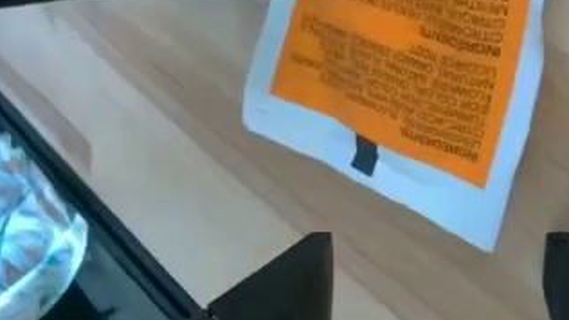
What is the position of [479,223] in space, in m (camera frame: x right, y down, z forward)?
(0.037, 0.012, 0.108)

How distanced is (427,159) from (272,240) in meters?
0.061

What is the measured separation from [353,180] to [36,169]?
0.604 feet

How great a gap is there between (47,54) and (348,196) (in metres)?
0.144

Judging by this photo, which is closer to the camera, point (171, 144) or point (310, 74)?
point (310, 74)

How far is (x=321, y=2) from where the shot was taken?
0.123 meters

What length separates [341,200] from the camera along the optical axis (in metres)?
0.136

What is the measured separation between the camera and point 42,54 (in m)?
0.233

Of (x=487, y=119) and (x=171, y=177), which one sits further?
(x=171, y=177)

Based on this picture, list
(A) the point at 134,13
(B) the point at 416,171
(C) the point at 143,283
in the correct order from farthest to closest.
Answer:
(C) the point at 143,283
(A) the point at 134,13
(B) the point at 416,171

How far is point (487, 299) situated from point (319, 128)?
0.171 ft

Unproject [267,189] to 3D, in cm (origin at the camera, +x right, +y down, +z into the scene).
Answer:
(-0.4, 0.8, 15.5)

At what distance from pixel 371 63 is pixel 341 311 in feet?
0.216

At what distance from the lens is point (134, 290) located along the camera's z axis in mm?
236

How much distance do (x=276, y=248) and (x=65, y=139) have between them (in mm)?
117

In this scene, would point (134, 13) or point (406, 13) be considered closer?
point (406, 13)

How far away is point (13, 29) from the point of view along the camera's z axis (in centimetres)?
24.6

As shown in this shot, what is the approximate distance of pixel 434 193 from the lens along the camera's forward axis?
0.114m

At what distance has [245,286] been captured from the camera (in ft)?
0.274

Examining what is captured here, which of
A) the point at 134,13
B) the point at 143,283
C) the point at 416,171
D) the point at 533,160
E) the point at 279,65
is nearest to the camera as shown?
the point at 533,160

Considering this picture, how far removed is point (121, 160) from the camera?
0.695ft

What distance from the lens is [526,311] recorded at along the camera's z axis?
4.16 inches

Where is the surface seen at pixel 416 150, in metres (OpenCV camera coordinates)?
(0.026, -0.002, 0.114)
